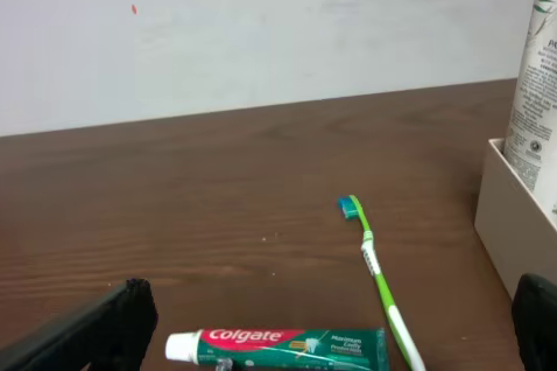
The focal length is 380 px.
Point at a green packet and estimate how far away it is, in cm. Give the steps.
Pixel: (315, 349)
Opposite edges: (166, 350), (386, 350)
Size in the image = 386 - 166 = 220 px
Physical size ≈ 14.9 cm
Depth = focal length · physical size / size in the image = 380 · 14.9 / 220 = 25.7 cm
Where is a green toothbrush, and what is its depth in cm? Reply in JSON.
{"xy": [351, 207], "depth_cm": 37.5}
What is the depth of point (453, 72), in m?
0.623
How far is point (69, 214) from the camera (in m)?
0.419
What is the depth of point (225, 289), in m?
0.313
